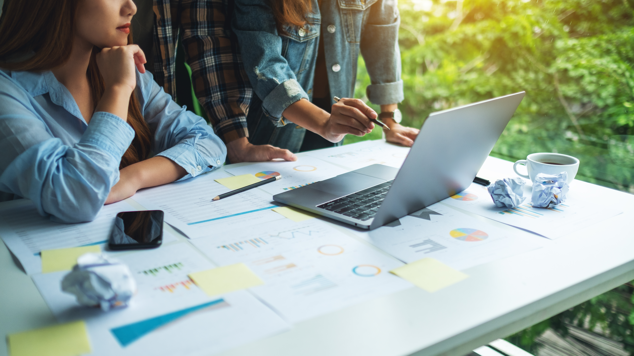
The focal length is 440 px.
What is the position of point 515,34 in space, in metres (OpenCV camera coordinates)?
(1.25, -0.91, 2.75)

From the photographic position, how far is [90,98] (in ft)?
3.67

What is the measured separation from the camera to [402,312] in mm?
520

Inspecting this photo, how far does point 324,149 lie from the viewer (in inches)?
51.7

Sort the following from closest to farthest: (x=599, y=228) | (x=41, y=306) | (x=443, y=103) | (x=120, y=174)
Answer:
1. (x=41, y=306)
2. (x=599, y=228)
3. (x=120, y=174)
4. (x=443, y=103)

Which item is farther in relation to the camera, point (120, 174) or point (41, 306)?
point (120, 174)

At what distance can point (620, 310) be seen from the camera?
1.66 m

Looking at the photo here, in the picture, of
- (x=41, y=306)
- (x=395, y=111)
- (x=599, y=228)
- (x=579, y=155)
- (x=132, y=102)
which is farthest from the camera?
(x=579, y=155)

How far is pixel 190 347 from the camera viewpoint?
45 centimetres

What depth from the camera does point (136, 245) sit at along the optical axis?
667mm

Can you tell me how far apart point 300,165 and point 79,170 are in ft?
1.73

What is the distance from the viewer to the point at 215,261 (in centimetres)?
63

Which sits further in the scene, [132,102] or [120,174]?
[132,102]

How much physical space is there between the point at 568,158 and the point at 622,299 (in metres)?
1.00

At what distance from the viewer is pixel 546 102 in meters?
2.38

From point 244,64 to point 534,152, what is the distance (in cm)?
148

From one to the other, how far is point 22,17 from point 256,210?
685mm

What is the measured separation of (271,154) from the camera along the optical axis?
1.19 m

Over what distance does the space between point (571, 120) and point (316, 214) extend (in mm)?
1809

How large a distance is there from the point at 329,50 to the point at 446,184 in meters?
0.84

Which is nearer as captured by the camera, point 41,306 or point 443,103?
point 41,306

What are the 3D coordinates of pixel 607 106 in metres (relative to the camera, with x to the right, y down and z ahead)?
(1.26, -0.31, 1.90)

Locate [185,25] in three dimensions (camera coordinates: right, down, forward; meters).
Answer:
(-0.40, -0.47, 1.33)
